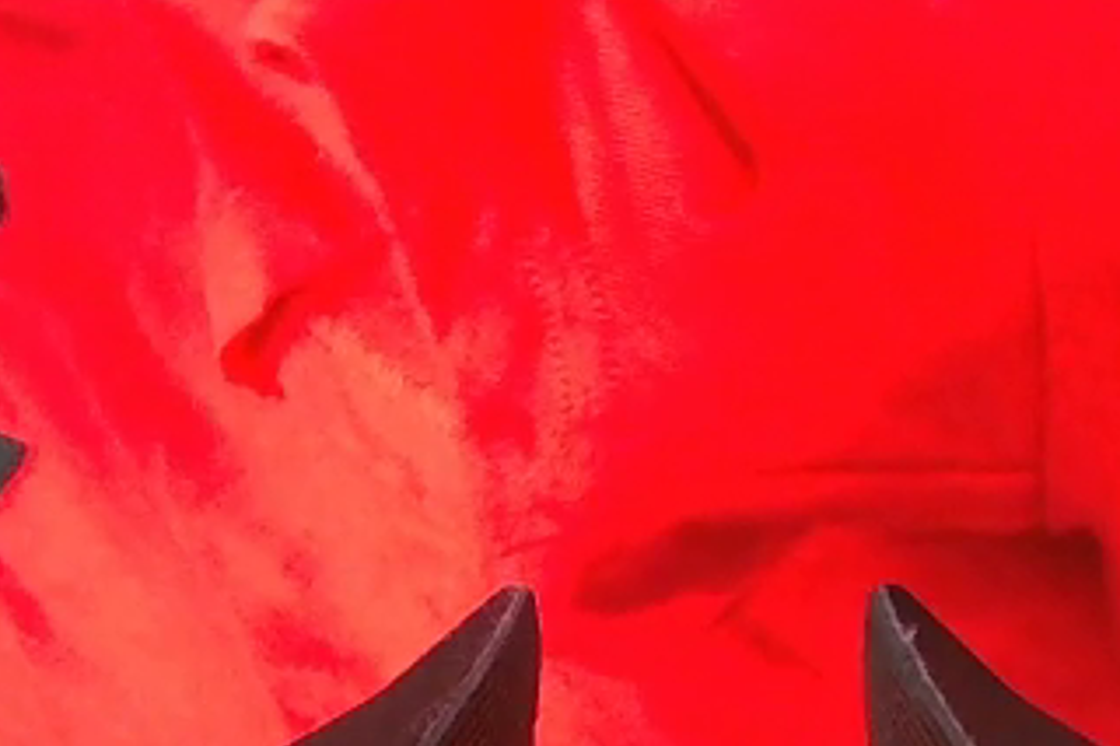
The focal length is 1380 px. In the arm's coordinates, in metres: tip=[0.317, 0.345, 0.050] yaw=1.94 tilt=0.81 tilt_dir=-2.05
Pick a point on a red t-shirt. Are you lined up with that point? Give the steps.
Red t-shirt: pixel (1118, 117)
Spot straight below the gripper: (813, 550)
Gap right in the image ≈ 0.032 m
Gap up in the image ≈ 0.052 m
Image right, in the arm's axes = (cos(yaw), sin(yaw)) = (cos(1.94), sin(1.94)) = (-0.361, 0.933)
Image up, in the arm's axes = (-sin(yaw), cos(yaw)) = (-0.933, -0.361)
Move = gap right × image right + gap up × image up = 0.032 × (-0.361, 0.933) + 0.052 × (-0.933, -0.361) = (-0.060, 0.011) m
New position = tip + move = (0.317, 0.345) + (-0.060, 0.011) = (0.257, 0.356) m
Length of the move = √((-0.060)² + 0.011²) = 0.061 m
Lined up (within 0.02 m)? 0.061 ≥ 0.02, so no
